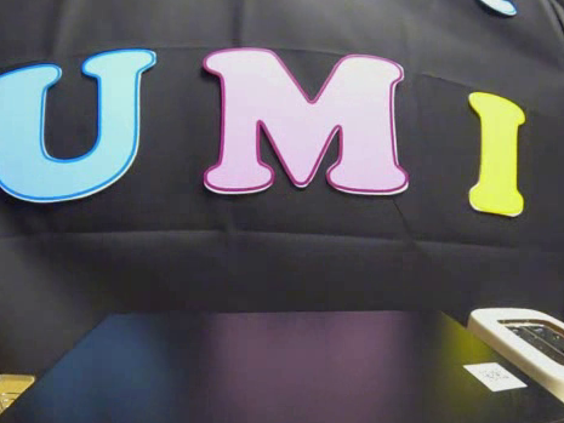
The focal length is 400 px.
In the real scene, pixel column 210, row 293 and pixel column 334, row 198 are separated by twenty-eight centimetres, point to point.
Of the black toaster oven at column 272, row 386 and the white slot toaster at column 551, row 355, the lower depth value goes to the black toaster oven.
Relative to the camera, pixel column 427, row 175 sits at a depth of seventy-three centimetres.
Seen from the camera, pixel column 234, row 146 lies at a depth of sixty-six centimetres.
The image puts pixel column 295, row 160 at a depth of sixty-eight centimetres.
